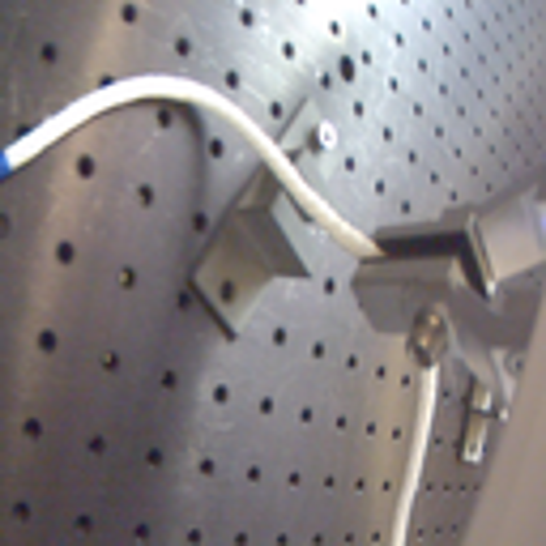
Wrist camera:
Give a pixel on any fixture, and its distance along the optical axis in mm. -> column 253, row 253, 191 millimetres
Tell me the distance between the camera and the point at column 223, row 445. Give it in mm. Roughly is fine. -> About 189 millimetres from the camera.
What is the depth value of the point at column 322, row 386? Give it in mm. Roughly is fine. -> Roughly 222 millimetres.
